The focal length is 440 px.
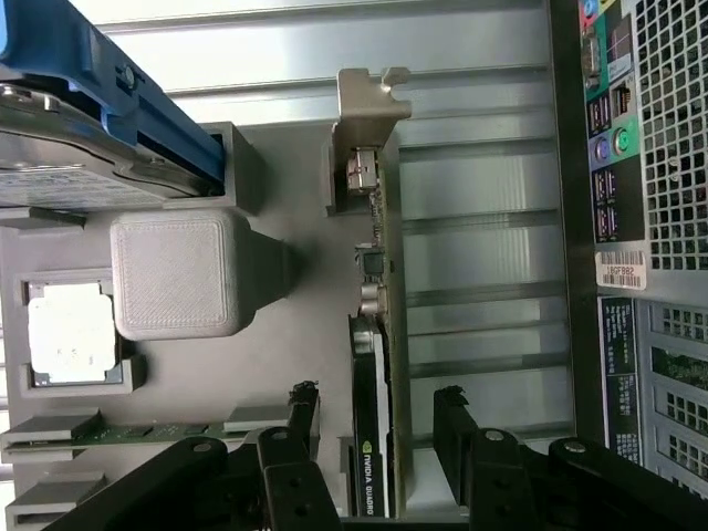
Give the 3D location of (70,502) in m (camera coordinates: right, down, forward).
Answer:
(-0.139, 0.114, 0.211)

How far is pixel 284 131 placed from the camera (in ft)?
0.768

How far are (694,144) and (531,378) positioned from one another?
13.6cm

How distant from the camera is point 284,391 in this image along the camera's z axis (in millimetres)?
236

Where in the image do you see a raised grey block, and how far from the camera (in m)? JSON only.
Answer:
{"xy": [176, 271], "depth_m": 0.093}

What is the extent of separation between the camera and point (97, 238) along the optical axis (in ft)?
0.759

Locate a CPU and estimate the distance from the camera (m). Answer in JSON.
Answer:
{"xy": [70, 333], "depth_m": 0.217}

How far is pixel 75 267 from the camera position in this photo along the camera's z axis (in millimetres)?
231

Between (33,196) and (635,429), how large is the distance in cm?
30.2

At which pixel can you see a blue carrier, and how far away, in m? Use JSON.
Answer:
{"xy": [133, 101], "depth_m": 0.112}

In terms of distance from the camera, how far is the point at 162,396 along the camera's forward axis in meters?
0.234

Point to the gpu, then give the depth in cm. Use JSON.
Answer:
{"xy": [370, 354], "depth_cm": 16.0}

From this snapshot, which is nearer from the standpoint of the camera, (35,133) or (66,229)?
(35,133)

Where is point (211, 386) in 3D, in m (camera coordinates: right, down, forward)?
(-0.076, 0.063, 0.235)

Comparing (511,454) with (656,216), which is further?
(656,216)

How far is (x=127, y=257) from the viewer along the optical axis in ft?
0.306

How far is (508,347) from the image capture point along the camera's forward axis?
0.239 meters

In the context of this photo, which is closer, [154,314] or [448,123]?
[154,314]

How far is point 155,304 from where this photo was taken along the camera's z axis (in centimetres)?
9.3

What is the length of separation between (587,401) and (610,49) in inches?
6.75

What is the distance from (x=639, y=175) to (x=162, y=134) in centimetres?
18.9
